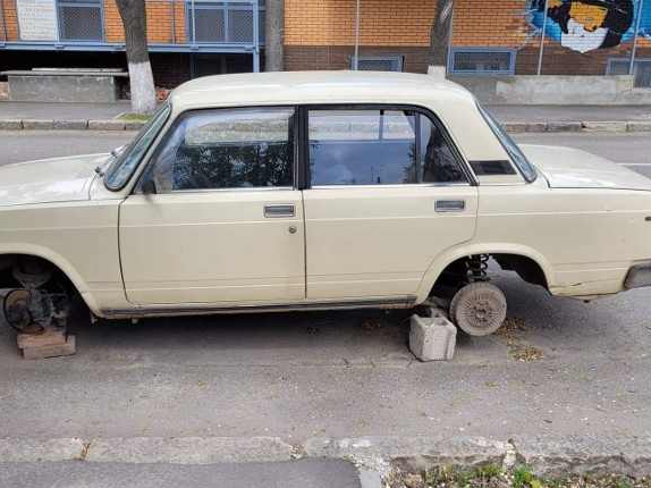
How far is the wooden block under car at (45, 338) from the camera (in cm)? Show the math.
Edge pixels: (16, 340), (67, 334)
Physical span ≈ 33.6 cm
Apparent span = √((67 - 16)² + (340 - 334)²) = 51 px
Focal length ≈ 750 px
Depth = focal length · physical span / apparent span = 750 · 33.6 / 51 = 494.1 cm
